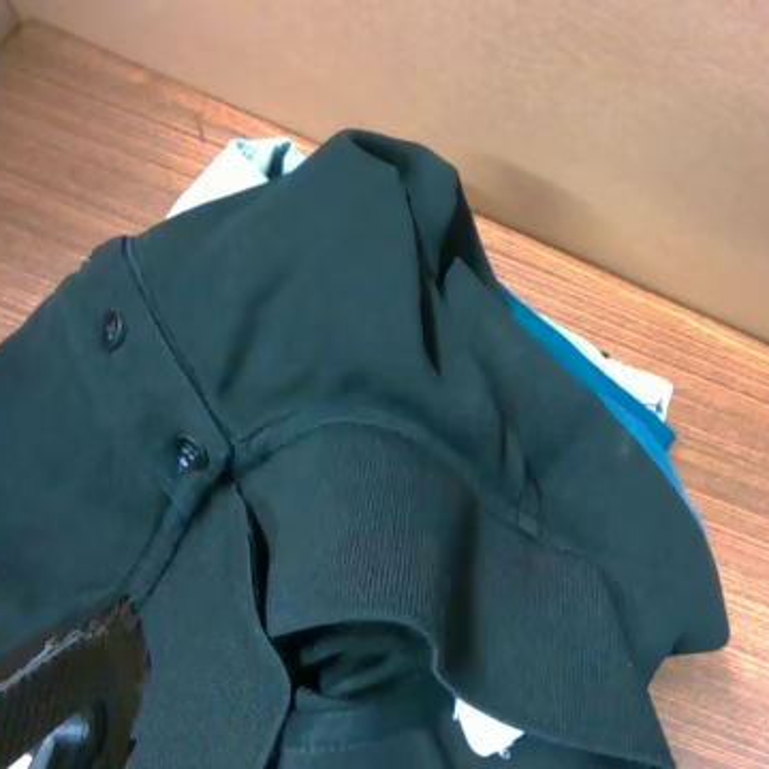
How far apart are the fingertips and the dark cloth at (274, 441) in cm? No need to be exact. Tell me briefly. Around 12 cm, I'd say.
